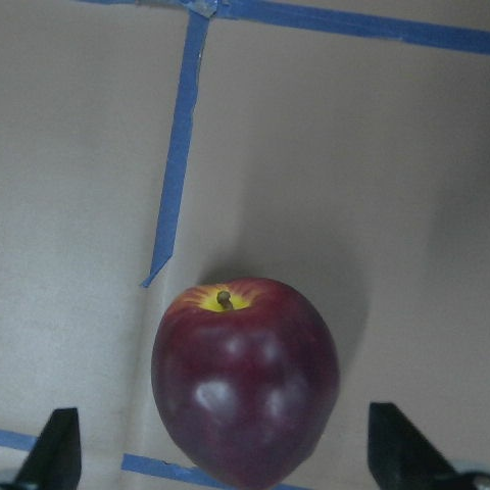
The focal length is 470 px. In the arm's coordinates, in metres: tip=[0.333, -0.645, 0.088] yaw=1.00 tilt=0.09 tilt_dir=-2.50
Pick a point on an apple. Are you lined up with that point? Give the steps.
Apple: at (244, 378)
Where the gripper would land: (222, 386)
Offset right in the image ≈ 0.009 m
Offset up in the image ≈ 0.003 m
Image right, in the arm's axes = (cos(yaw), sin(yaw)) = (cos(1.00), sin(1.00)) = (0.540, 0.841)
Image up, in the arm's axes = (-sin(yaw), cos(yaw)) = (-0.841, 0.540)
Move = offset right × image right + offset up × image up = 0.009 × (0.540, 0.841) + 0.003 × (-0.841, 0.540) = (0.002, 0.009) m
Goal = tip + move = (0.333, -0.645) + (0.002, 0.009) = (0.335, -0.636) m
Length of the move = √(0.002² + 0.009²) = 0.009 m
Lined up (within 0.02 m)? 0.009 < 0.02, so yes
